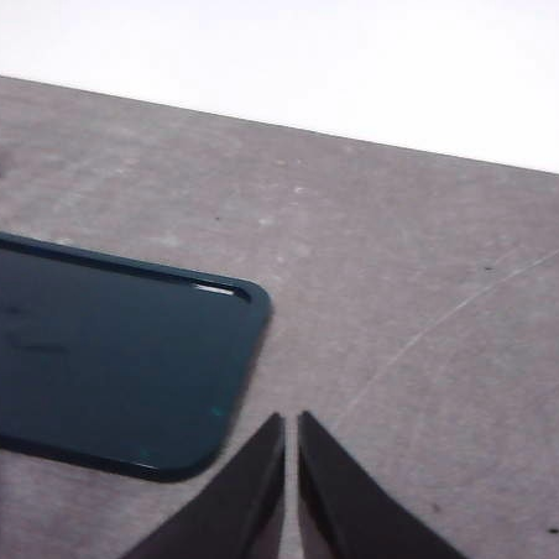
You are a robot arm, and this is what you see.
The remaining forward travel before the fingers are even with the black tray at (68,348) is 16.8 centimetres.
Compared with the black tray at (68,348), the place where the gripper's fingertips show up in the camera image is lower.
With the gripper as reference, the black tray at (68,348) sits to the left.
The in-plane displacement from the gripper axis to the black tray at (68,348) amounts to 11.9 centimetres to the left and 6.4 centimetres down.
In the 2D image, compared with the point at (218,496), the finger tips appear higher.
